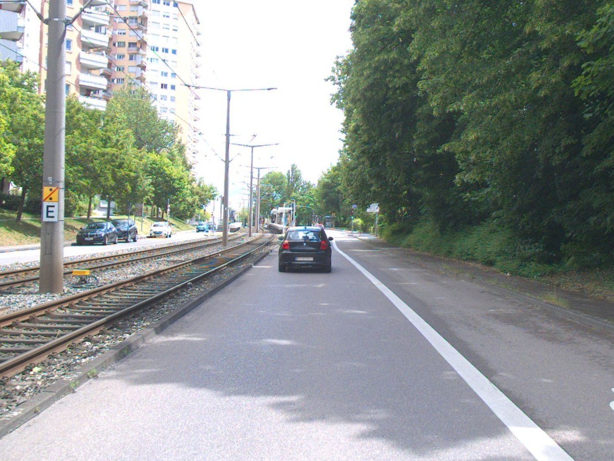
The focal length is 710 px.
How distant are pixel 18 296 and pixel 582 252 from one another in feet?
48.0

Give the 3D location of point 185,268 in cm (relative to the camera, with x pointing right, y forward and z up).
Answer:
(-419, 2478, -125)

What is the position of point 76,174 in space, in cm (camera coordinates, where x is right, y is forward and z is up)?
(-1574, 4950, 365)

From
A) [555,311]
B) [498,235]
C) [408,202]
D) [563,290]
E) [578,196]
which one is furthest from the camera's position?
[408,202]

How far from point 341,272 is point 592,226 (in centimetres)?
821

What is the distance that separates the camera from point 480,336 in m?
9.88

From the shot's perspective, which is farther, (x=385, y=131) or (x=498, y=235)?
(x=385, y=131)

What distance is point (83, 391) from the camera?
21.4 ft

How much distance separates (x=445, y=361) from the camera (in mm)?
7922

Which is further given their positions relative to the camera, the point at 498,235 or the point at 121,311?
the point at 498,235

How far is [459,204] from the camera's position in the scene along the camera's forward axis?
2945 centimetres

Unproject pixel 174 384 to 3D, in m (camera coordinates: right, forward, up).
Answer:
(-1.25, 6.84, -1.39)

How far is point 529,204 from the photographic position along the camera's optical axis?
816 inches

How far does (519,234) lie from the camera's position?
21.4 metres

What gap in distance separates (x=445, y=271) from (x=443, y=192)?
26.3 feet

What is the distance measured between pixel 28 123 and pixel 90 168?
4.76 metres

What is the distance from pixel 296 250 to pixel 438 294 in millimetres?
6940

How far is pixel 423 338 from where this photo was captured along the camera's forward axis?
9.64 metres

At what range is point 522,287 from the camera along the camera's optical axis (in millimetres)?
16406

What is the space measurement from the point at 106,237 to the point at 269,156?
458 inches

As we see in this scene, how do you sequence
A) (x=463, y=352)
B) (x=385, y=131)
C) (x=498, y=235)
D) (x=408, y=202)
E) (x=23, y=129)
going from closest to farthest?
(x=463, y=352)
(x=498, y=235)
(x=385, y=131)
(x=23, y=129)
(x=408, y=202)

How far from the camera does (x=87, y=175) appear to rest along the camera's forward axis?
53.6 metres

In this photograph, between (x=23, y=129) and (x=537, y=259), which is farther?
(x=23, y=129)
